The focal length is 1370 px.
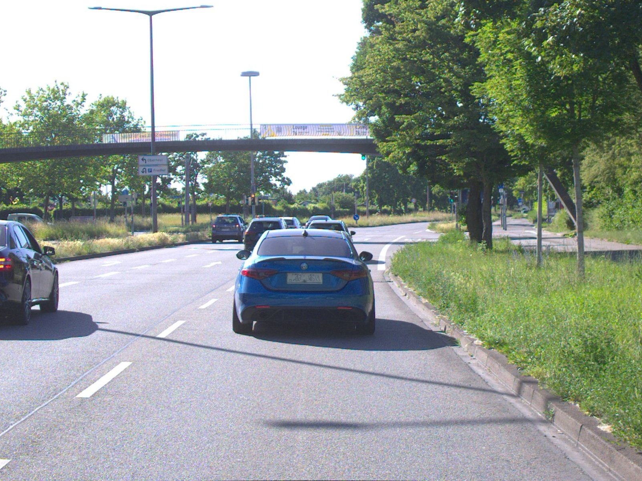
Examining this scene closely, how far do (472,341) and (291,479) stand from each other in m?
8.98

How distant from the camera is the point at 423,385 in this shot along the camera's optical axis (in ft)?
42.8

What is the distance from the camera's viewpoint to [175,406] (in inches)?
446

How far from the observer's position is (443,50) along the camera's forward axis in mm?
43318

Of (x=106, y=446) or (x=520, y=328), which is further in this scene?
(x=520, y=328)

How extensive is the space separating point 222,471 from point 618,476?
96.0 inches

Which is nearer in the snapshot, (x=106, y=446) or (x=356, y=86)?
(x=106, y=446)

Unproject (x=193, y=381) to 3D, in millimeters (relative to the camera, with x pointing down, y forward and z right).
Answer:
(1339, 13129, -1219)

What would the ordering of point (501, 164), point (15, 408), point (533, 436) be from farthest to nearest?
1. point (501, 164)
2. point (15, 408)
3. point (533, 436)

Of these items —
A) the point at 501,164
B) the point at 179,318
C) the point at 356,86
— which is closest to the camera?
the point at 179,318

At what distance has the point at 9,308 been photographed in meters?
17.6

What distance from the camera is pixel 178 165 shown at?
229ft

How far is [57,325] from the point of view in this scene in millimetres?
19284

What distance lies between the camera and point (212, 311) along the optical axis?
22.5 m

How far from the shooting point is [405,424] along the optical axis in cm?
1048

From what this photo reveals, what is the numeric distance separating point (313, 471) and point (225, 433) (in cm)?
156

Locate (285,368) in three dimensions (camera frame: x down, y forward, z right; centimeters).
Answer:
(133, 1442, -37)

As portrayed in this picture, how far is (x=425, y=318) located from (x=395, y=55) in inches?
904

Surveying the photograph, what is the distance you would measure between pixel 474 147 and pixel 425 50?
4040mm

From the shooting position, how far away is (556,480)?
8.30m

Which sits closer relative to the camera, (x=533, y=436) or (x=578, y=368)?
(x=533, y=436)

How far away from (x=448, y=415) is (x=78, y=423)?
2.94 metres

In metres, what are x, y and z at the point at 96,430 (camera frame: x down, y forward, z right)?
(1.37, 9.98, -1.63)
